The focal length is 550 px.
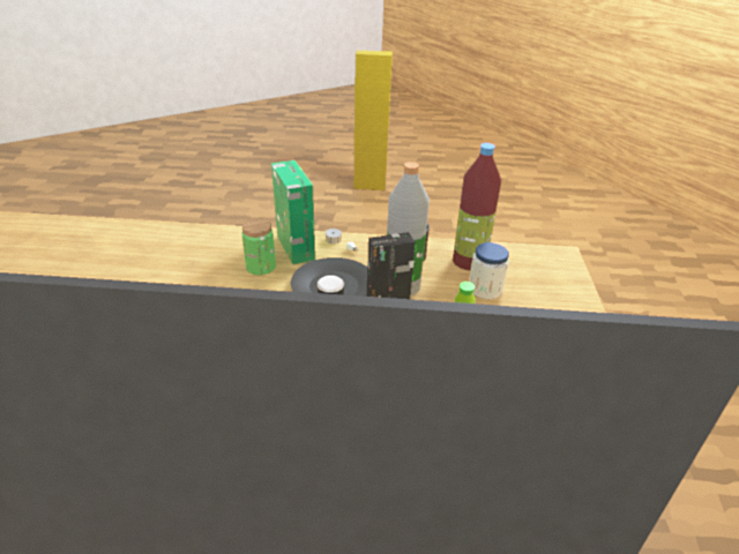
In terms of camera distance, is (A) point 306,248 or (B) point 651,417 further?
(A) point 306,248

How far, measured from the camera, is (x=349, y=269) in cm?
136.0

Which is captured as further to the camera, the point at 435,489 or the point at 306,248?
the point at 306,248

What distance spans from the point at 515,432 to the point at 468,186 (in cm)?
59.8

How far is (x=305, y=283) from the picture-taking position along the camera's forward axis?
1.31m

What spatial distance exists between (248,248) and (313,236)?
16.2cm

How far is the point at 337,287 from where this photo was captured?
3.575 ft

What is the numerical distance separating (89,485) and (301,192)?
0.74m

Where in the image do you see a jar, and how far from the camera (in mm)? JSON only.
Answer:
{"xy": [489, 270], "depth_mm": 1239}

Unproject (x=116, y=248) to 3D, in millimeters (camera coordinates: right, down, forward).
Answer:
(-651, -73, 1422)

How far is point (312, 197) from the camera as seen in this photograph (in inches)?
51.12

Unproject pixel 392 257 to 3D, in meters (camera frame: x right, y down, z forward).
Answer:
(0.047, -0.040, 1.153)

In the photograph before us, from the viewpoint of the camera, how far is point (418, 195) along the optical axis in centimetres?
115.6

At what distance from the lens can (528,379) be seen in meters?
0.81

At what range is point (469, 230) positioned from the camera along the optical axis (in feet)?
4.33

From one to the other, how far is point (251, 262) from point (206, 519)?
1.847 feet

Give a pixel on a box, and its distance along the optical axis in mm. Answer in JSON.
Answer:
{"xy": [293, 211], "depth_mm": 1300}

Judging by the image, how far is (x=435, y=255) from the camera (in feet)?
4.71

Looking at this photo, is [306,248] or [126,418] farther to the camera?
[306,248]
